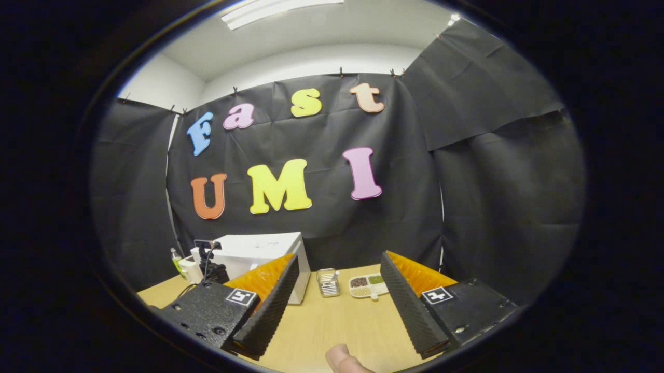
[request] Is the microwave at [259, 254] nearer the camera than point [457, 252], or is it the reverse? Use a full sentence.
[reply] Out of the microwave at [259, 254] and point [457, 252], closest to the camera is the microwave at [259, 254].
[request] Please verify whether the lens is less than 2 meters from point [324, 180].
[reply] yes
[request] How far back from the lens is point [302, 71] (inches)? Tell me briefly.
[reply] The depth of point [302, 71] is 39 inches.
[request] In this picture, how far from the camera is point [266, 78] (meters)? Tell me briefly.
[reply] Looking through the camera, point [266, 78] is about 0.97 meters away.
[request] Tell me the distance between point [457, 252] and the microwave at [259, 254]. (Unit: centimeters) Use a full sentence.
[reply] The distance separating point [457, 252] and the microwave at [259, 254] is roughly 96 centimeters.
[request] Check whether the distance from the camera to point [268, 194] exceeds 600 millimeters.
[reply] yes
